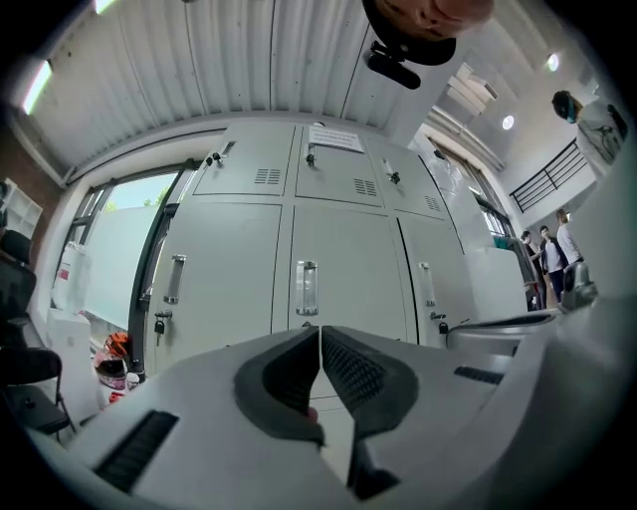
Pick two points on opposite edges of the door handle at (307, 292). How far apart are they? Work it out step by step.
True size ≈ 10.6 cm
Endpoints: (307, 261), (307, 315)
Apparent size = 315 − 261 = 54 px
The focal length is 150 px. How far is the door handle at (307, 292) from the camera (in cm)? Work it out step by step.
Distance = focal length × true size / apparent size = 150 × 10.6 / 54 = 29.4 cm
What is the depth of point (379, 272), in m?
0.32
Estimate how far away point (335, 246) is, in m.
0.33
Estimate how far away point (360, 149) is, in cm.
49.3
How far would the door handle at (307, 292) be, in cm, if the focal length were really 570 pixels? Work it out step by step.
Distance = focal length × true size / apparent size = 570 × 10.6 / 54 = 111.9 cm
